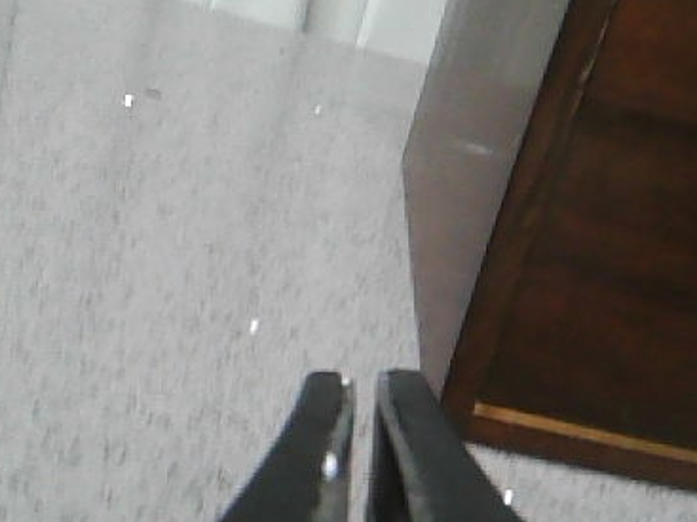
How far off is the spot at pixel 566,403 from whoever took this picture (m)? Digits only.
0.301
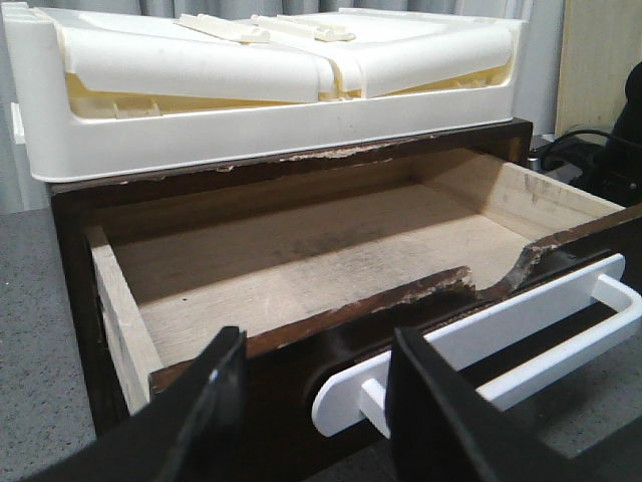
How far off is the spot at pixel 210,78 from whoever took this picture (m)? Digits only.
0.258
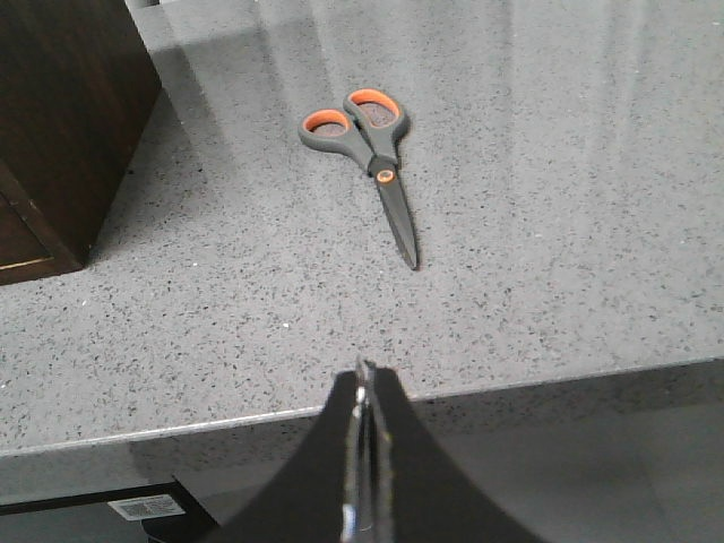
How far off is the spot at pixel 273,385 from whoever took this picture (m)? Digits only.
0.268
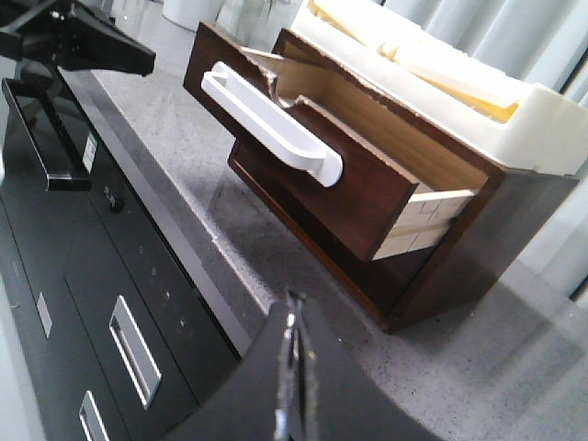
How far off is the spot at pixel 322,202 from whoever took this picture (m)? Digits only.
0.383
